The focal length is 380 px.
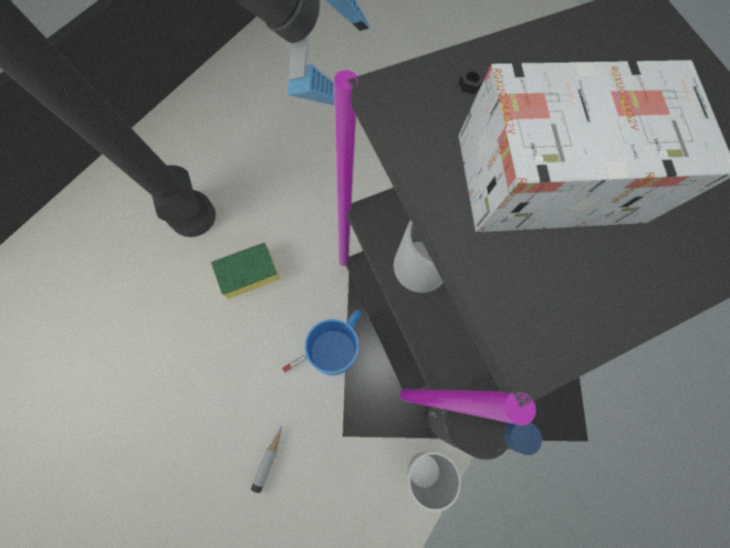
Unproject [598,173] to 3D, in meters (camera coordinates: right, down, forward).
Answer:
(0.126, -0.055, 0.204)

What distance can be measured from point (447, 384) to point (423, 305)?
0.096 metres

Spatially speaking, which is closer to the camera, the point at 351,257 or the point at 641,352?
the point at 351,257

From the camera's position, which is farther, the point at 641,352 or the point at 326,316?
the point at 641,352

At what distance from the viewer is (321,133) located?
800 mm

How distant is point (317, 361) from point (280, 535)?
0.268 m

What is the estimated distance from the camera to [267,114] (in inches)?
31.73

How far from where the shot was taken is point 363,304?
2.283ft

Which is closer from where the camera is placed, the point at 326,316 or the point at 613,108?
the point at 613,108

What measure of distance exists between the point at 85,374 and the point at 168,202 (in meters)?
0.326

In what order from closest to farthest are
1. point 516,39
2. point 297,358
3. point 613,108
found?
point 613,108 < point 516,39 < point 297,358

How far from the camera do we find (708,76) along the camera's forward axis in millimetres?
318

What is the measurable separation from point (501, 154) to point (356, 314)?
1.360 feet

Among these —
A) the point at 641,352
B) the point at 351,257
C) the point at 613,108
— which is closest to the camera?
the point at 613,108

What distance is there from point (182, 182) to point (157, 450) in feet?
1.441

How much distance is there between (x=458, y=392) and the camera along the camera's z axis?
33.7 cm

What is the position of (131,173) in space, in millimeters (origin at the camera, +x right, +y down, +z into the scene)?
(-328, -140, 530)

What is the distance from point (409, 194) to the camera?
26.9 cm

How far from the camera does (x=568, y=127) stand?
21.1cm

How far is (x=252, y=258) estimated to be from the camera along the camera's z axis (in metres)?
0.672

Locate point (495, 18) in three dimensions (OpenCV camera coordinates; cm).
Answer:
(31.9, -62.5, 92.4)

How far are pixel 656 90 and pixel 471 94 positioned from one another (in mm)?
121

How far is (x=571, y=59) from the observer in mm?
314
